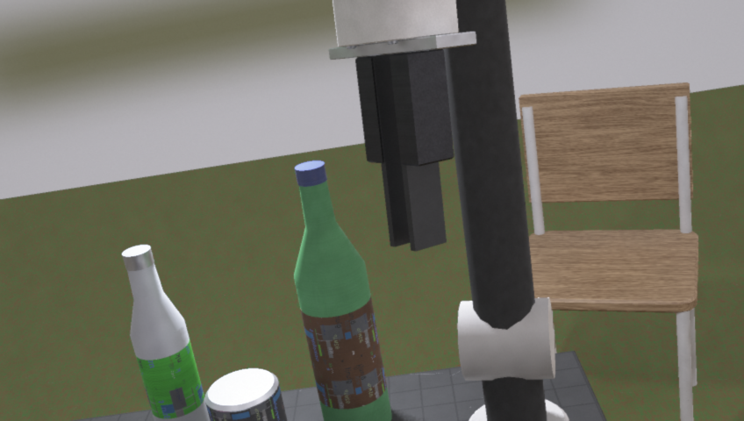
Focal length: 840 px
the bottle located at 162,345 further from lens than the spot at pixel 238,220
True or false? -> False
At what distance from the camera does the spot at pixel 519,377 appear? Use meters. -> 0.78 metres
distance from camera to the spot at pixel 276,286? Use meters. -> 3.43 metres
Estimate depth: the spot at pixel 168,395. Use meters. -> 0.92 metres
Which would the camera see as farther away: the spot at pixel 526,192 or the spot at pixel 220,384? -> The spot at pixel 526,192
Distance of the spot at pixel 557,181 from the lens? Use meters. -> 2.25 metres
